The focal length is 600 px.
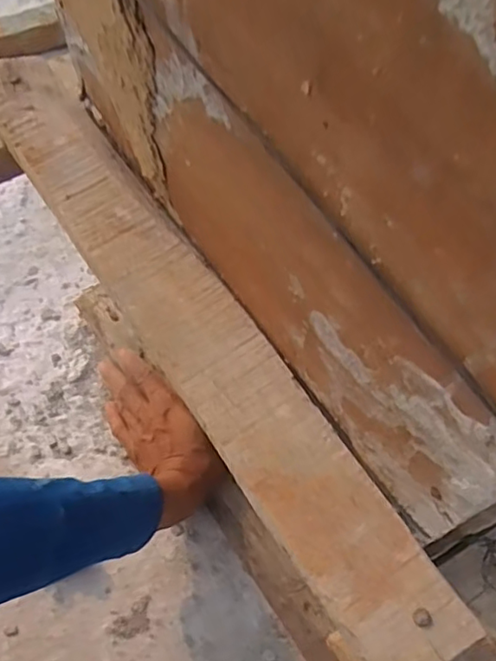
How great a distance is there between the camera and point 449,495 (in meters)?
0.246

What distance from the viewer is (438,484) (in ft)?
0.828

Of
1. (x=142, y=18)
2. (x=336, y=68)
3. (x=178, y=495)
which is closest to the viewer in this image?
(x=336, y=68)

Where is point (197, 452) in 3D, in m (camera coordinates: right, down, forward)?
(-0.045, 0.110, 0.536)

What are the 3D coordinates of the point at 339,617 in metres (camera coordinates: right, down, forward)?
(0.043, 0.135, 0.277)

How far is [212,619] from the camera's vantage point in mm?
528

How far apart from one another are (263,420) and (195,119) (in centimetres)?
14.9

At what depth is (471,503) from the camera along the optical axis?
232mm

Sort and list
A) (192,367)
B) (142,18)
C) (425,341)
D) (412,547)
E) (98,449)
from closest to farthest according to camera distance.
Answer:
(425,341) → (142,18) → (412,547) → (192,367) → (98,449)

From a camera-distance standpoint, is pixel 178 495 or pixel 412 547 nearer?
pixel 412 547

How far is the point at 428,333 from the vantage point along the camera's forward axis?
0.648ft

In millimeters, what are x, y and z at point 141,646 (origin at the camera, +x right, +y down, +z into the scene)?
(-96, 285, 521)

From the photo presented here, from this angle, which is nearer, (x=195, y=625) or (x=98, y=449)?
(x=195, y=625)

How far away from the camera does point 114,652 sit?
51.8cm

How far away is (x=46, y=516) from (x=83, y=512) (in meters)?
0.030

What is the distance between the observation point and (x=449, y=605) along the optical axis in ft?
0.913

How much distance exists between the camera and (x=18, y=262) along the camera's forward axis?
0.718 metres

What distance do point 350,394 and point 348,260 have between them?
0.271 feet

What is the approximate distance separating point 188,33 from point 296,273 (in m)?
0.100

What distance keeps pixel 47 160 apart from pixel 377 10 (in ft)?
0.903

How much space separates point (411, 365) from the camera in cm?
21.9

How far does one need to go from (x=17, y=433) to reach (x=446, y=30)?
1.921 feet

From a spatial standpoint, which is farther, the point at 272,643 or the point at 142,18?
the point at 272,643
